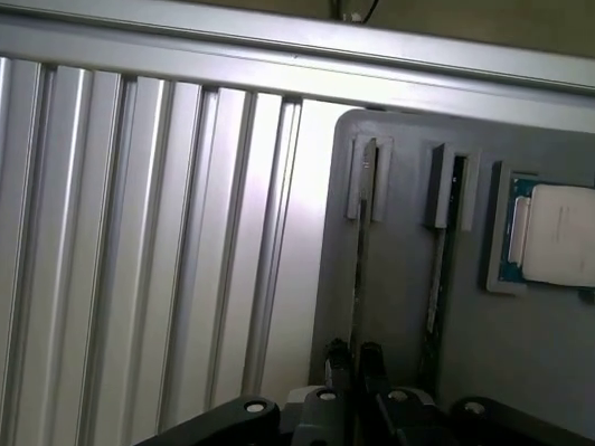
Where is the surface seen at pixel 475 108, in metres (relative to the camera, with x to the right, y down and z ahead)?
(0.085, -0.054, 0.206)

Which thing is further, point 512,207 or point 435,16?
point 435,16

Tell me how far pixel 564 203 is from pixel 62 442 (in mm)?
268

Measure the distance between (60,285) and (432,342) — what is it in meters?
0.184

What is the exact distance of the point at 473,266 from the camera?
7.93 inches

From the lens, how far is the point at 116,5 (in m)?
0.214

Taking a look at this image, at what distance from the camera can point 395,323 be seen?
0.673 feet

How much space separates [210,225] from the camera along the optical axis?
21.7 centimetres

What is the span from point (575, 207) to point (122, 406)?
0.234 metres

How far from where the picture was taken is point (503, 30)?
102.5 cm

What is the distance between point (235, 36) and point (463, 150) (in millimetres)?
119

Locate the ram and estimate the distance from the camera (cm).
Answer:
(358, 281), 20.6 cm

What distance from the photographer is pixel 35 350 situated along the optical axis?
225 mm

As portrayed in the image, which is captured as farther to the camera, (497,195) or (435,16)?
(435,16)

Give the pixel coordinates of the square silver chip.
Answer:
[568, 236]

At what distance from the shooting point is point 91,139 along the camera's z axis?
0.219 m

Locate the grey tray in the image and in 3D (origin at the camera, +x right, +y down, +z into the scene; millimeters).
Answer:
[584,369], at (135, 69, 199)

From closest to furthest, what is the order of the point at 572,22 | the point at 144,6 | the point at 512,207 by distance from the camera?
1. the point at 512,207
2. the point at 144,6
3. the point at 572,22

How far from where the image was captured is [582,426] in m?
0.200

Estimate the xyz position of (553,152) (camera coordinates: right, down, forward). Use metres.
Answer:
(0.117, -0.032, 0.196)
